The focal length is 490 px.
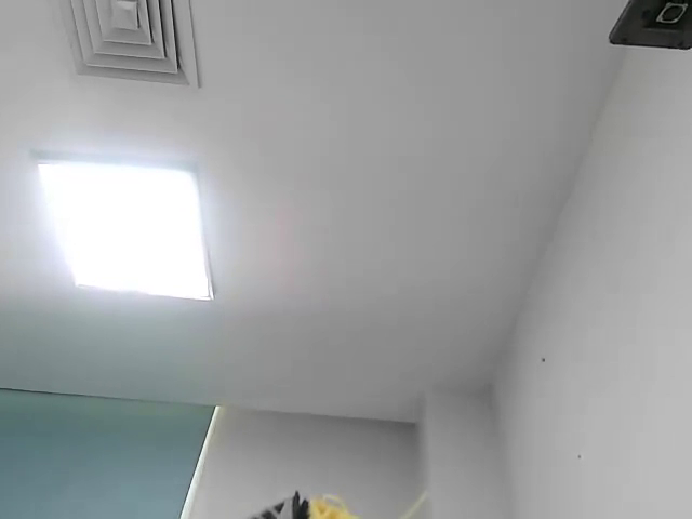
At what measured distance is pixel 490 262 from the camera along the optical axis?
1080 millimetres

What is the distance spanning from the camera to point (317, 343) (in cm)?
128.3

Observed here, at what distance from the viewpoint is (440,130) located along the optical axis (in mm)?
917

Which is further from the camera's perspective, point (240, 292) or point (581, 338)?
point (240, 292)

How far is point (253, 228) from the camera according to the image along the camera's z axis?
3.569 feet

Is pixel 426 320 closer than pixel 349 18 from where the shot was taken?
No

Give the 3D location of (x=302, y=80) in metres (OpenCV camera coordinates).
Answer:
(-0.058, -0.310, 0.884)

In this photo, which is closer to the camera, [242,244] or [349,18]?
[349,18]

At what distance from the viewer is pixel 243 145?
38.23 inches

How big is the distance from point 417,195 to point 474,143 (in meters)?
0.148

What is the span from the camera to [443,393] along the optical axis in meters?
1.345

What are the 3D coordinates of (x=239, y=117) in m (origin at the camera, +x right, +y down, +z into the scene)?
(-0.181, -0.259, 0.937)

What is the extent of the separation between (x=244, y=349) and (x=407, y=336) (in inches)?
17.18

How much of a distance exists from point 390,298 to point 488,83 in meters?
0.526

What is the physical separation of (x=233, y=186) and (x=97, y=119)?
0.936ft

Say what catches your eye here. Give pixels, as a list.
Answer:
- light panel [124, 227]

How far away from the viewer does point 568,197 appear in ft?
3.197

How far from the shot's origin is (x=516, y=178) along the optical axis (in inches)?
37.83
